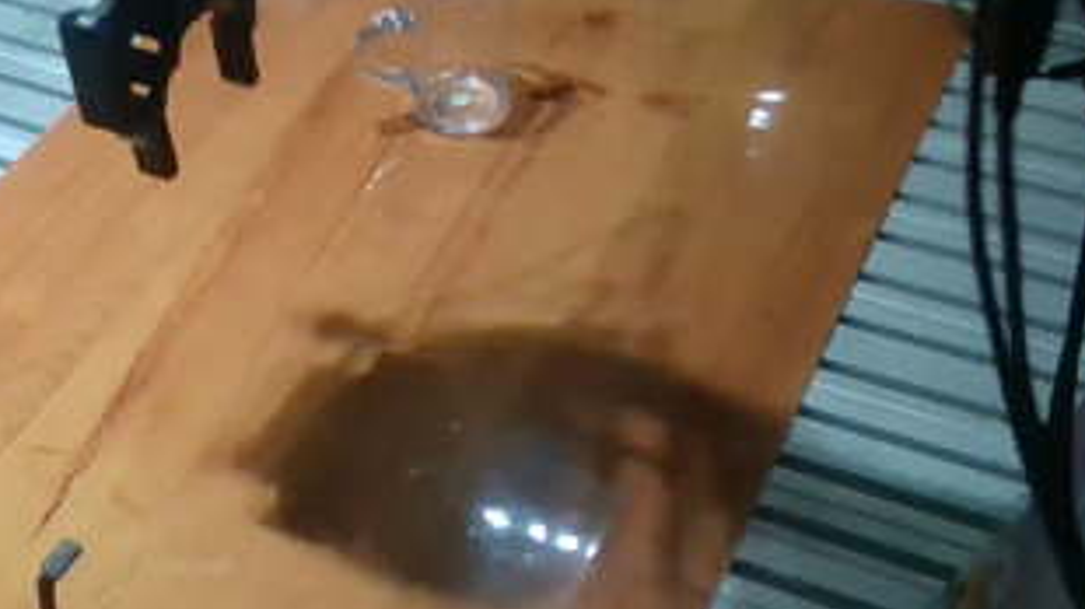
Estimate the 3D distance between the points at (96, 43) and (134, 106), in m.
0.040
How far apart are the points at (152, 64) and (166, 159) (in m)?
0.053
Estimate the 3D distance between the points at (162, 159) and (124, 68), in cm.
6.8
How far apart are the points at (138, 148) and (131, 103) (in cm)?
4.3
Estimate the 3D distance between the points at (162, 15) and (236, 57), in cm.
9.2
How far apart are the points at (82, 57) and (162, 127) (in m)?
0.060
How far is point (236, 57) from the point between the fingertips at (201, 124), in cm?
4.1
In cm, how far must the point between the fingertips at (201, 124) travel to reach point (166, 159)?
4.6
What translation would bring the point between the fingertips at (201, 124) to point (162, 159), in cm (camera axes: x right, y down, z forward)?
-1.5, 2.5, -3.6
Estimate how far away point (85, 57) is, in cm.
74.1
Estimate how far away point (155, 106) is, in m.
0.776
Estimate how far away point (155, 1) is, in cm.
75.4
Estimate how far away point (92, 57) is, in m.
0.738
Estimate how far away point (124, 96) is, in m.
0.751
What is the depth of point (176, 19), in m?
0.763
